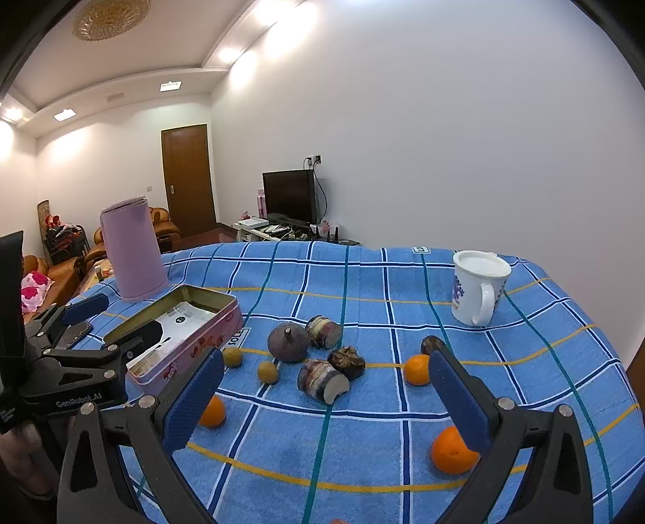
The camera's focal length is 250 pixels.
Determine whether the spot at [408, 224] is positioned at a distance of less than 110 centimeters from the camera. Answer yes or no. no
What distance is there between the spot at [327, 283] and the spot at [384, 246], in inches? Approximately 48.7 inches.
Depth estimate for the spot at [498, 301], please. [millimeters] The depth is 319 millimeters.
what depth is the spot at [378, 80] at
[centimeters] 117.4 centimeters or so.
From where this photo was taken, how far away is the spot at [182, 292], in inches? Roughly 16.1 inches.
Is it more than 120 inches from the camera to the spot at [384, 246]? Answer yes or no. no
